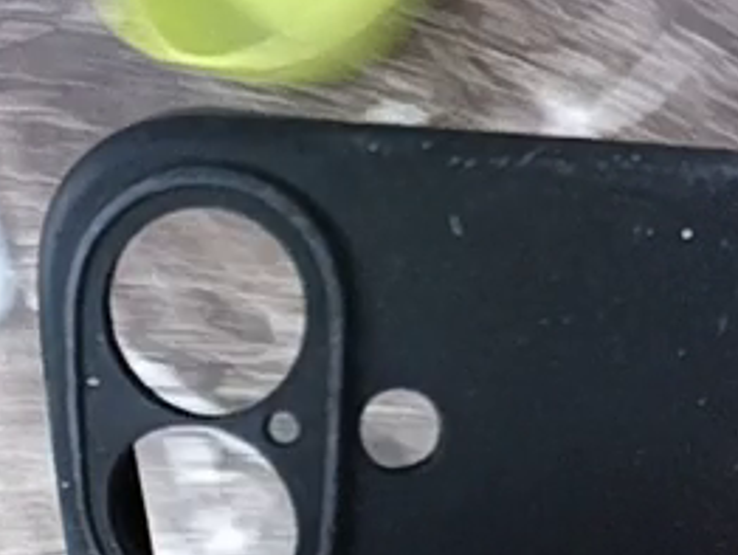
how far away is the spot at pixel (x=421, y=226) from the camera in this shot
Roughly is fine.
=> 0.08 metres or so.
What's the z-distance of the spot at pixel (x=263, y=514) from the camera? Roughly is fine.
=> Somewhere near 0.30 metres.
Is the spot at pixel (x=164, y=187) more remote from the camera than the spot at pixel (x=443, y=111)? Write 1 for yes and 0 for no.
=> 0
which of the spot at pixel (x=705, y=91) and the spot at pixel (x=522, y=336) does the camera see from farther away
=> It's the spot at pixel (x=705, y=91).
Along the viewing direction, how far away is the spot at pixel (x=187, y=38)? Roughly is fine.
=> Roughly 0.32 metres from the viewpoint.
